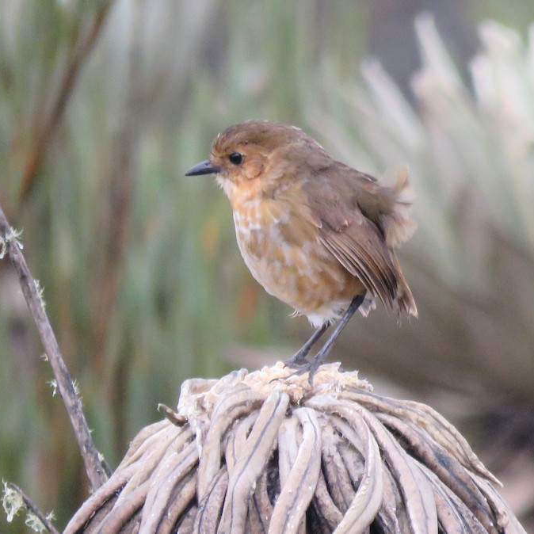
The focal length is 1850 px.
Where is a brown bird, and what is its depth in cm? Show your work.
Location: (312, 227)
Edge pixels: (232, 127), (399, 314)
Span in pixels = √((399 - 232)² + (314 - 127)²) = 251 px
Physical span ≈ 14.5 cm
Depth = focal length · physical span / span in pixels = 1850 · 14.5 / 251 = 106.9 cm
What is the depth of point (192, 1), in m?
1.345
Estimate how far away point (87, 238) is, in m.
1.291
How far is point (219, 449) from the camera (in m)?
0.774
